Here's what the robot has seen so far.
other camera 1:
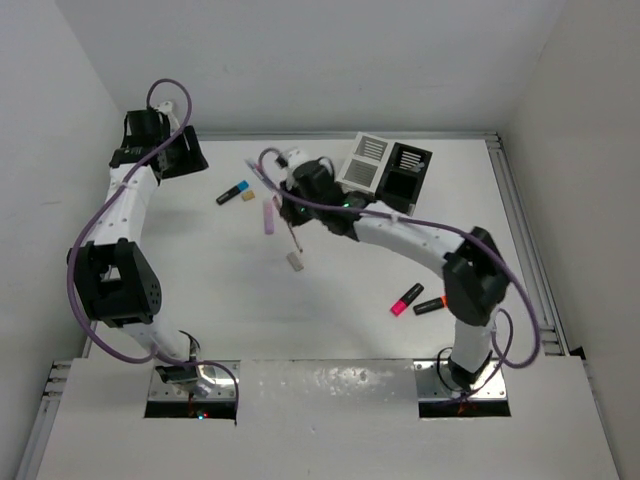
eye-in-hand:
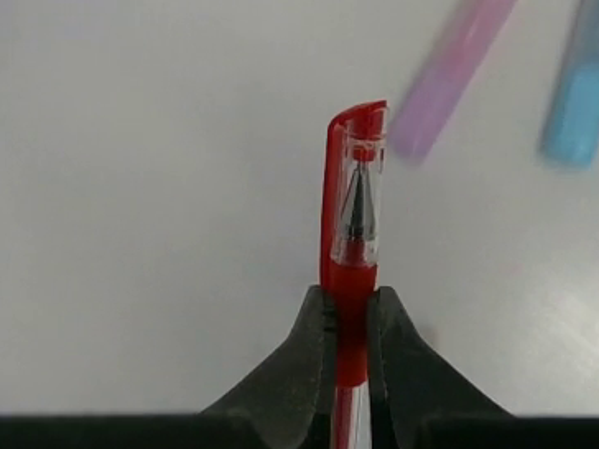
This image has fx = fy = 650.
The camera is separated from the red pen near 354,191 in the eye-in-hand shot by 5.1 inches.
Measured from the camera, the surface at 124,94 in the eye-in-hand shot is 14.6 inches away.
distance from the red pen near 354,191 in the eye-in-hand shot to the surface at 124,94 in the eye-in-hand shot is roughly 10.8 inches
